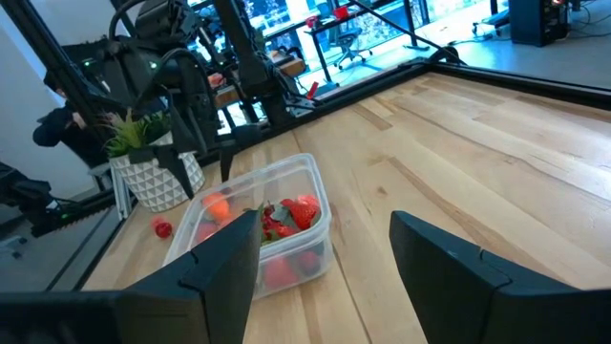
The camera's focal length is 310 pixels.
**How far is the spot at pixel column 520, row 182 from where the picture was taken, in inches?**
Looks like 12.4 in.

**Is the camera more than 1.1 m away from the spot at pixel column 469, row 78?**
no

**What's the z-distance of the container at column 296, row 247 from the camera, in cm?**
Estimated at 27.6 cm.

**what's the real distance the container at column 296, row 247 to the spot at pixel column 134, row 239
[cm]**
The distance is about 39.4 cm.

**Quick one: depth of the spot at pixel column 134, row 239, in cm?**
53.7 cm from the camera.

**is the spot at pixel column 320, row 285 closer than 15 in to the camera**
yes

